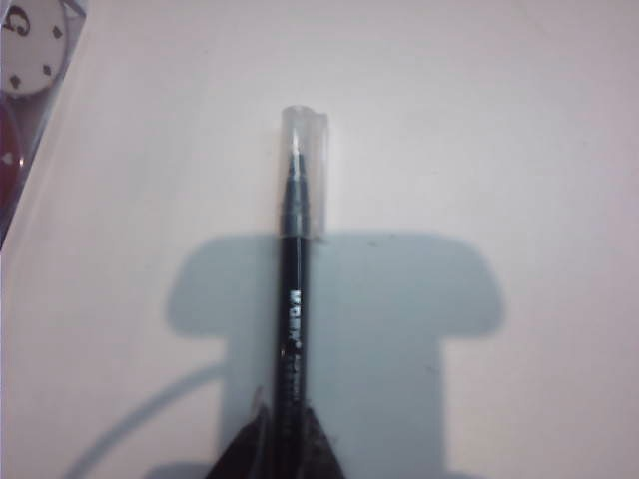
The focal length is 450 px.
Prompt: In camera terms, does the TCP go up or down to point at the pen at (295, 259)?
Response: Up.

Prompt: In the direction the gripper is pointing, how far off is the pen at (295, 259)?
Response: Approximately 3.3 centimetres.

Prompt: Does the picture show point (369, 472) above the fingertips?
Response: No.

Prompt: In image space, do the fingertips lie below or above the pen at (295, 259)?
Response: Below.

